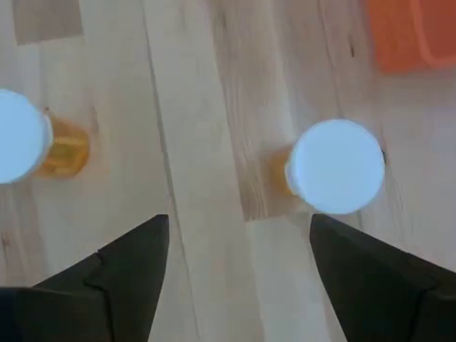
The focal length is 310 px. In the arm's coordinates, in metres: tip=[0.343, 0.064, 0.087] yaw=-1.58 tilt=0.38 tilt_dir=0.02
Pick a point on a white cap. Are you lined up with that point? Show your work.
White cap: at (2, 129)
Going straight down, the gripper lands at: (229, 204)
Offset right in the image ≈ -0.109 m
Offset up in the image ≈ 0.039 m
Image right, in the arm's axes = (cos(yaw), sin(yaw)) = (cos(-1.58), sin(-1.58)) = (-0.009, -1.000)
Image up, in the arm's axes = (-sin(yaw), cos(yaw)) = (1.000, -0.009)
Move = offset right * image right + offset up * image up = -0.109 * (-0.009, -1.000) + 0.039 * (1.000, -0.009) = (0.040, 0.109) m
Goal = tip + move = (0.343, 0.064) + (0.040, 0.109) = (0.383, 0.173) m
Distance to move = sqrt(0.040^2 + 0.109^2) = 0.116 m
Lined up (within 0.02 m)? 0.116 >= 0.02, so no
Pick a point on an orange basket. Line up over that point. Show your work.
Orange basket: at (432, 33)
Going straight down, the gripper lands at: (229, 204)
Offset right in the image ≈ 0.138 m
Offset up in the image ≈ 0.115 m
Image right, in the arm's axes = (cos(yaw), sin(yaw)) = (cos(-1.58), sin(-1.58)) = (-0.009, -1.000)
Image up, in the arm's axes = (-sin(yaw), cos(yaw)) = (1.000, -0.009)
Move = offset right * image right + offset up * image up = 0.138 * (-0.009, -1.000) + 0.115 * (1.000, -0.009) = (0.114, -0.139) m
Goal = tip + move = (0.343, 0.064) + (0.114, -0.139) = (0.457, -0.075) m
Distance to move = sqrt(0.114^2 + (-0.139)^2) = 0.180 m
Lined up to begin with (within 0.02 m)? 0.180 >= 0.02, so no
